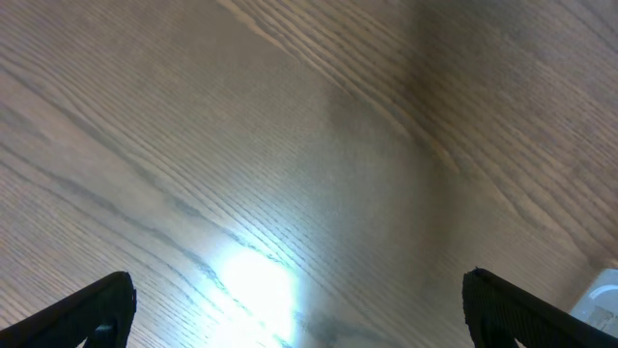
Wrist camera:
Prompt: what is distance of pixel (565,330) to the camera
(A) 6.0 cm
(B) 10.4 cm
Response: (A)

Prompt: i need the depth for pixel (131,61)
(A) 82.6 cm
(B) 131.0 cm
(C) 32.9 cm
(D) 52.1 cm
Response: (C)

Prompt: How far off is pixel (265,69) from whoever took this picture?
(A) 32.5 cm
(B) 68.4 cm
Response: (A)

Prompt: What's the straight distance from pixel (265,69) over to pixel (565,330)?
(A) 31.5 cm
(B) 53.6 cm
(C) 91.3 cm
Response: (A)

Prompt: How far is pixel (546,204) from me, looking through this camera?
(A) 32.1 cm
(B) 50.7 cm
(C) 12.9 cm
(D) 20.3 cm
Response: (A)

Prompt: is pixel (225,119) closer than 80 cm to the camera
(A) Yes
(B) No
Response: (A)

